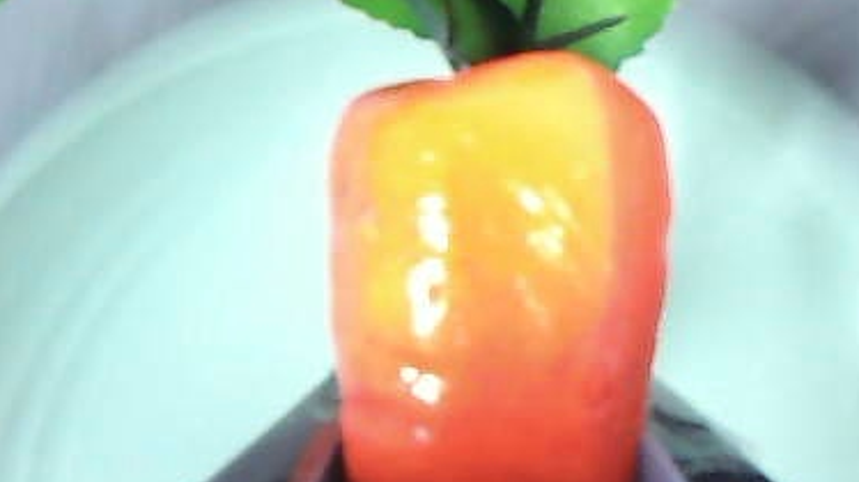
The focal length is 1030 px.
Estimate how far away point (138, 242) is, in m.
0.233
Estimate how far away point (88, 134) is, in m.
0.247
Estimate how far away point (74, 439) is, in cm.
21.6
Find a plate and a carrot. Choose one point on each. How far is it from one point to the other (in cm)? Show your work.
Plate: at (115, 317), depth ≈ 22.6 cm
Carrot: at (499, 187), depth ≈ 9.6 cm
Difference across the image ≈ 8.7 cm
Depth difference = 22.6 - 9.6 = 13.0 cm
Total distance = √(difference across the image² + depth difference²) = √(8.7² + 13.0²) = 15.6 cm
